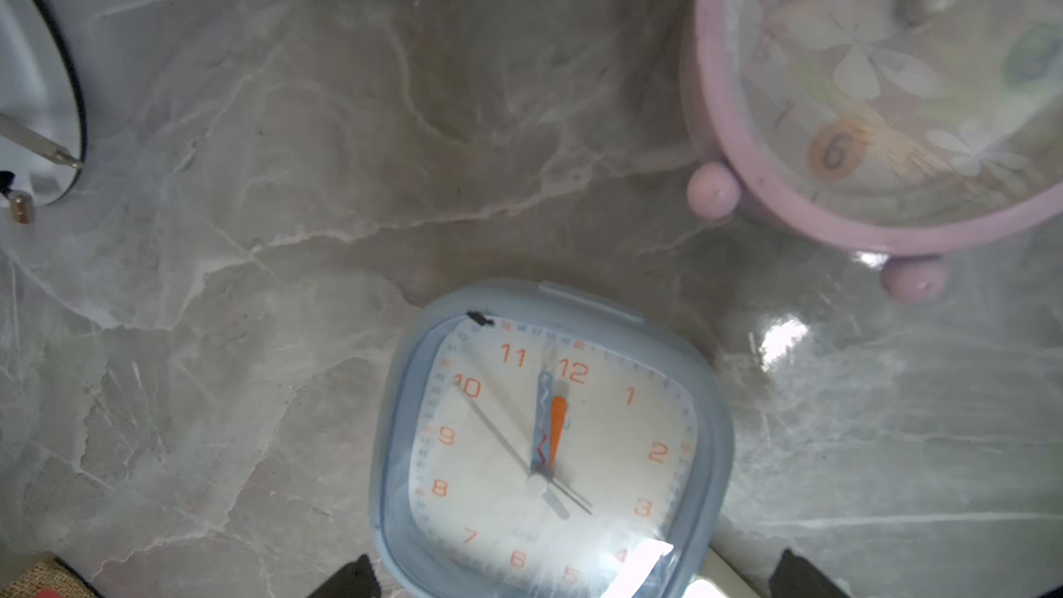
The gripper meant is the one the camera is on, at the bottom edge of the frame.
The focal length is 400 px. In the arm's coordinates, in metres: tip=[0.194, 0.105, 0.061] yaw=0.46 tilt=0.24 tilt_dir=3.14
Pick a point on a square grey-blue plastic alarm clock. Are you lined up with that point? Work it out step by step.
Square grey-blue plastic alarm clock: pixel (553, 459)
Going straight down, the gripper lands at: (584, 513)
Offset right in the picture ≈ -0.009 m
Offset up in the picture ≈ 0.015 m
Picture right, in the arm's axes = (cos(yaw), sin(yaw)) = (cos(0.46), sin(0.46)) = (0.896, 0.444)
Picture up, in the arm's axes = (-sin(yaw), cos(yaw)) = (-0.444, 0.896)
Move = offset right × picture right + offset up × picture up = -0.009 × (0.896, 0.444) + 0.015 × (-0.444, 0.896) = (-0.015, 0.009) m
Goal = tip + move = (0.194, 0.105) + (-0.015, 0.009) = (0.179, 0.114) m
Distance to move = √((-0.015)² + 0.009²) = 0.017 m
Lined up (within 0.02 m)? 0.017 < 0.02, so yes
